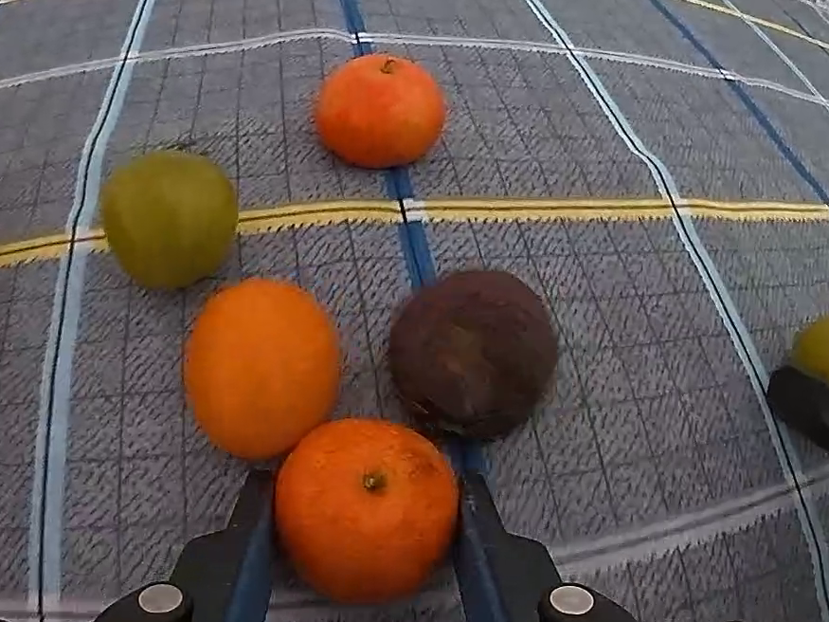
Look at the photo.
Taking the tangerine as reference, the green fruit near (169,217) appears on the left side in the photo.
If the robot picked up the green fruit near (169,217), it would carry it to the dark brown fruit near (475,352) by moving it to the right in the frame.
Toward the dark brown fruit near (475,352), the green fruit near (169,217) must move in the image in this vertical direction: down.
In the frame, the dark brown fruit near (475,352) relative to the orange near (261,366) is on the right.
